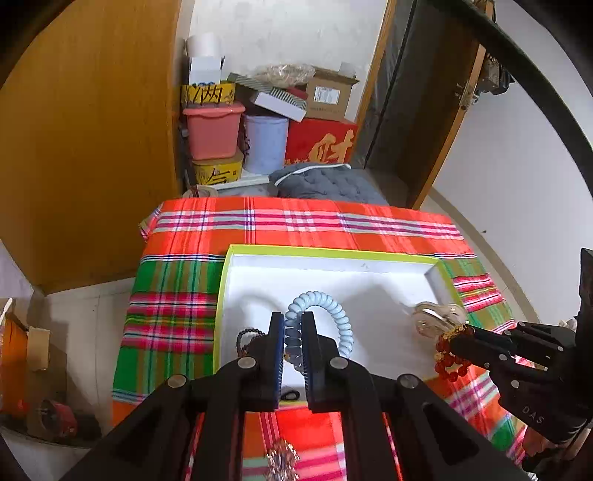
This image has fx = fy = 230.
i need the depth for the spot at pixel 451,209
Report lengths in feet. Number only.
5.2

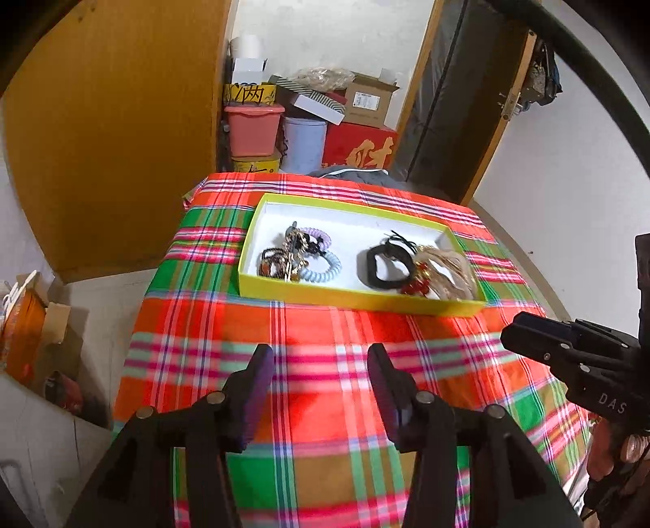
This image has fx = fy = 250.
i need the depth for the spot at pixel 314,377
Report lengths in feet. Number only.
0.6

